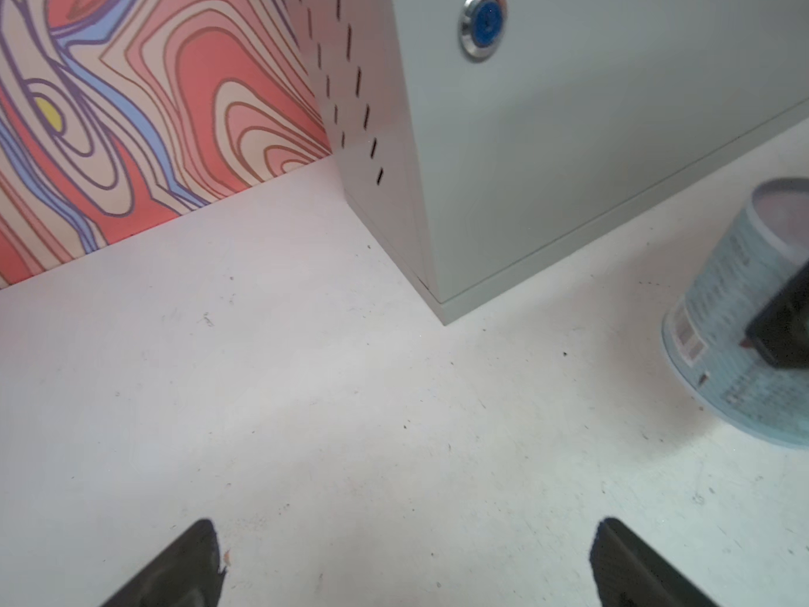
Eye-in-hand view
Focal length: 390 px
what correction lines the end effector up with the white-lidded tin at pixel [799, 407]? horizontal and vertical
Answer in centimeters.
13.4 cm to the right, 0.3 cm up.
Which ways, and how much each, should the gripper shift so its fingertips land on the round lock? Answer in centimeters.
3.9 cm to the right, 12.6 cm up, 15.7 cm forward.
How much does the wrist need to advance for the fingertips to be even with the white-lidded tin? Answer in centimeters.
4.4 cm.
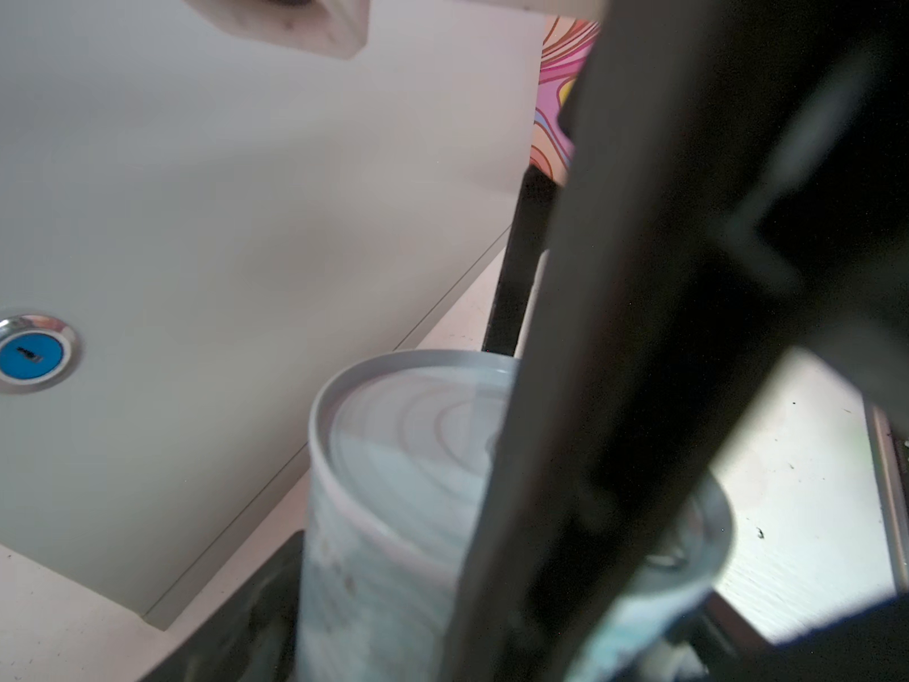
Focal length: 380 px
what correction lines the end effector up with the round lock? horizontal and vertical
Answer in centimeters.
15.0 cm to the left, 2.5 cm up.
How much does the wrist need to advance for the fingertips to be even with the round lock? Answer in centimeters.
5.3 cm.
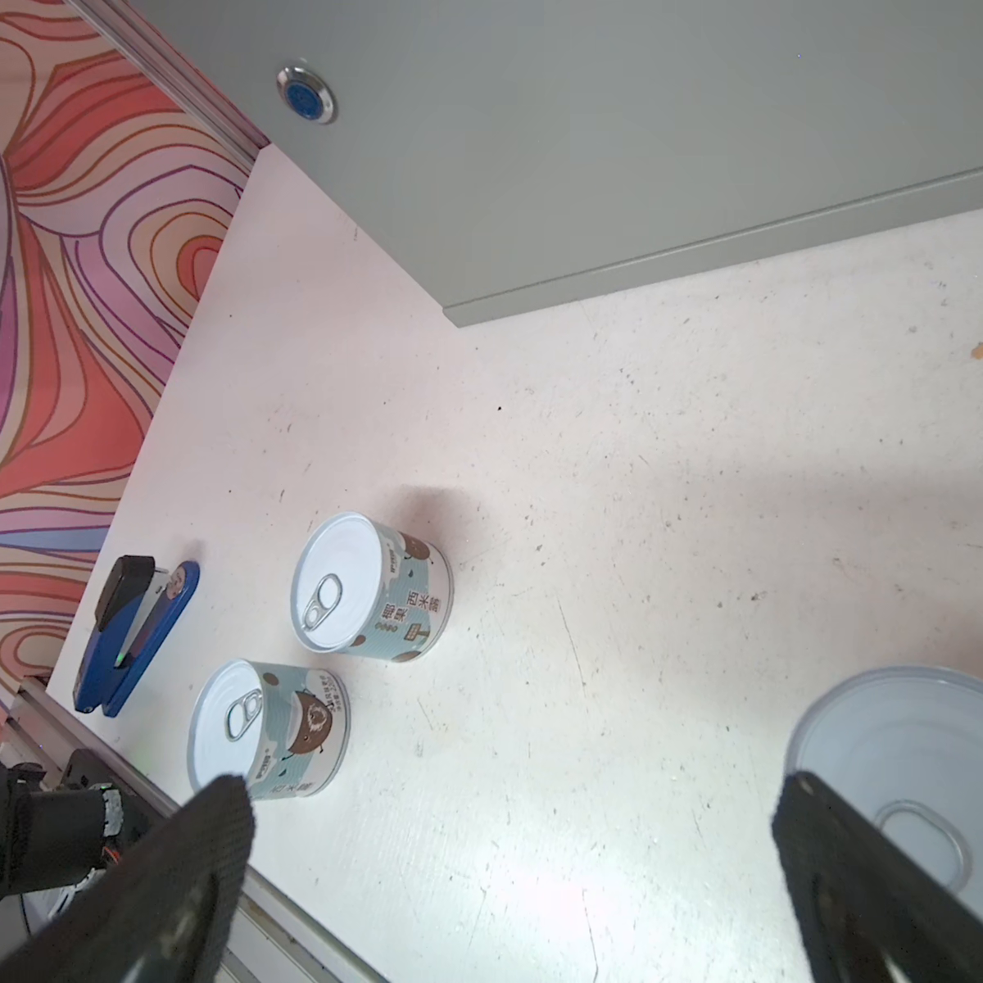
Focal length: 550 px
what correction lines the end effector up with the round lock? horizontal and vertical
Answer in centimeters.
9.2 cm to the left, 12.6 cm up.
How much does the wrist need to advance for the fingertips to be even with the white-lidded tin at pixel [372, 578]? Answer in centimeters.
18.4 cm.
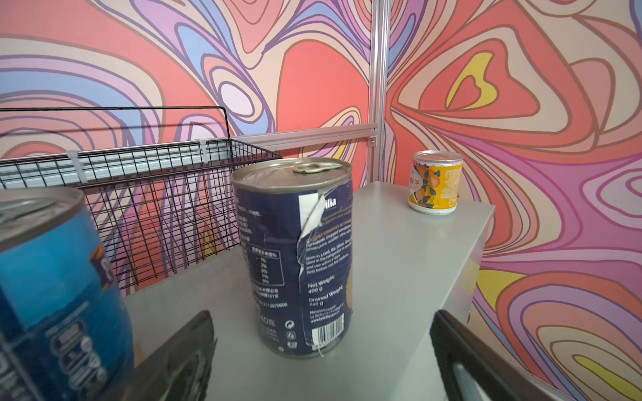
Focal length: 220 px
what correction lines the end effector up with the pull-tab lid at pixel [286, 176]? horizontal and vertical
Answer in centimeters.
2.0 cm to the left, 4.0 cm up.
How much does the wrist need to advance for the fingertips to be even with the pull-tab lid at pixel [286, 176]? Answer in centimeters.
5.8 cm.
